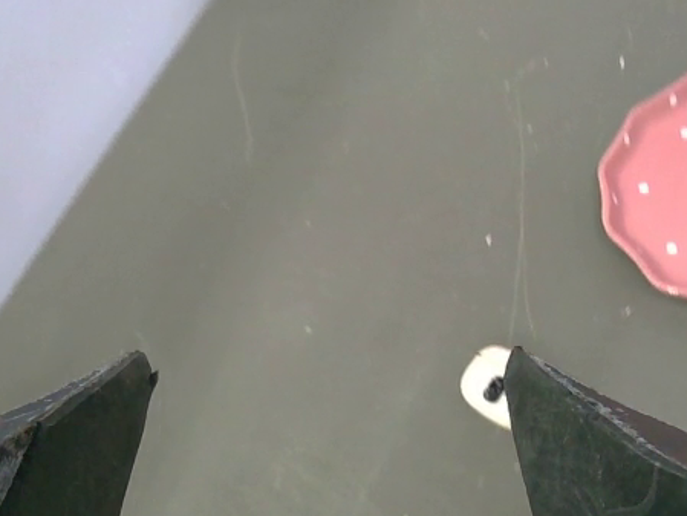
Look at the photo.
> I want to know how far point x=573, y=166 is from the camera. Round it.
Measured from the camera, point x=573, y=166 is 0.46 m away.
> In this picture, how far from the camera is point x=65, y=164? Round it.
From the lens, point x=65, y=164 is about 0.77 m away.
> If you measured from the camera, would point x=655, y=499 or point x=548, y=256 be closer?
Of point x=655, y=499 and point x=548, y=256, the camera is closer to point x=655, y=499.
